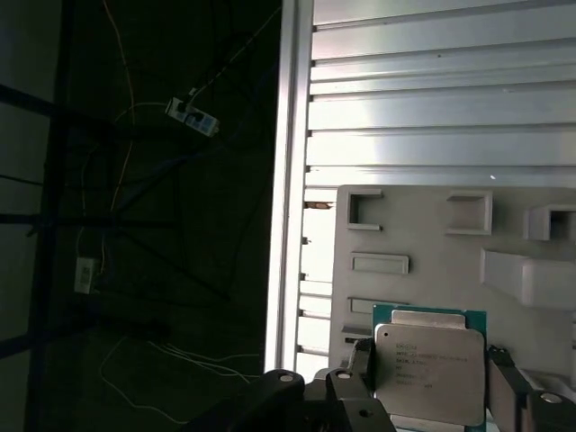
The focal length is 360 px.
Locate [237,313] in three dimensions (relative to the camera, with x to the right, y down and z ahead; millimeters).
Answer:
(-161, 296, 1166)

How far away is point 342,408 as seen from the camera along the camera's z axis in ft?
0.32

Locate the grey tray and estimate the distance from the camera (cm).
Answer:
[405,234], 35.3 cm

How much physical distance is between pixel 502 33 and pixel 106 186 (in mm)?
1328

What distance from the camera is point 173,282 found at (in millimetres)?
1238

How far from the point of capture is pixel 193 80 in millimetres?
1239

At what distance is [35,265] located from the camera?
51.94 inches

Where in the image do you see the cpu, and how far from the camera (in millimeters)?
(431, 374), 143 millimeters

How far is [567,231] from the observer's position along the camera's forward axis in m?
0.30

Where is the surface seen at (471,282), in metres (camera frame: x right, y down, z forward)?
(0.174, 0.056, 0.334)

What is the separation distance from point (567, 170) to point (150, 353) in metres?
1.29

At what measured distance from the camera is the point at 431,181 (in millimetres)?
356

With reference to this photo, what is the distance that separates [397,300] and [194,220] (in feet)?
3.20

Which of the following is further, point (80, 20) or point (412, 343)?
point (80, 20)

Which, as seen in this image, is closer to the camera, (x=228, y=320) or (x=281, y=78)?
(x=281, y=78)

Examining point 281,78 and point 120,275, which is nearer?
point 281,78

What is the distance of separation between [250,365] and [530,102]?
1052 mm

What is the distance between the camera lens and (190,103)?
123.8 cm

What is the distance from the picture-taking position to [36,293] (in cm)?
132.5
